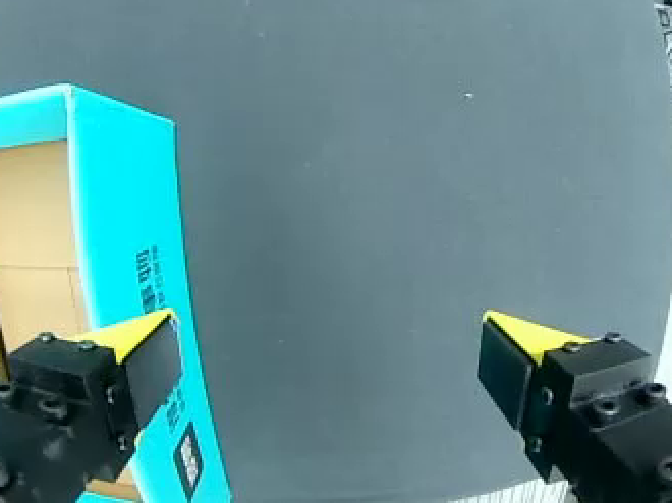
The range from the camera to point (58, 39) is 27.8 cm.
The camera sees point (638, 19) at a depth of 29.1 cm.
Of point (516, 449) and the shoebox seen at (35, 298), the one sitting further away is point (516, 449).
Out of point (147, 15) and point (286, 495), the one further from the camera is point (286, 495).
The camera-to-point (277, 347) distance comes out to 33.5 cm.
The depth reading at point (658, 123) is 31.2 cm.
